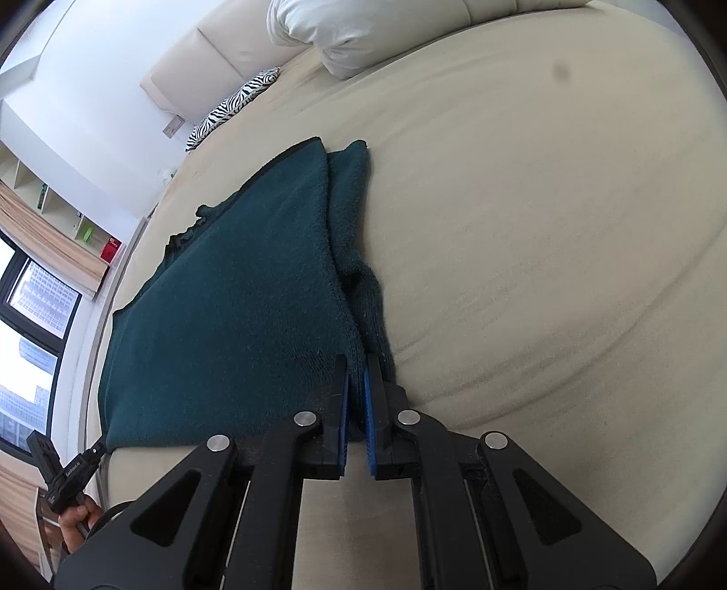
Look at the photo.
What depth would a depth sensor at the camera report for the point at <301, 123> (millimeters)?
Answer: 353 mm
Depth-wise, how much farther is the point at <493, 207> than the point at <563, 495> (millimeters)?
Answer: 93 mm
From the camera, how far is the point at <271, 371> (millimeters)?
Answer: 154 mm
between the point at <568, 422> and the point at <221, 367> which is further from camera
Answer: the point at <221, 367>
The point at <535, 111> is how far from the camera (millimeters)?
Answer: 147 mm
how far the point at <563, 495> from the point at <535, 111>
I need it in millimeters.
Answer: 231 mm
How far is it from the point at <221, 367> over to the point at <493, 207> (millimeters)?
Answer: 201 mm
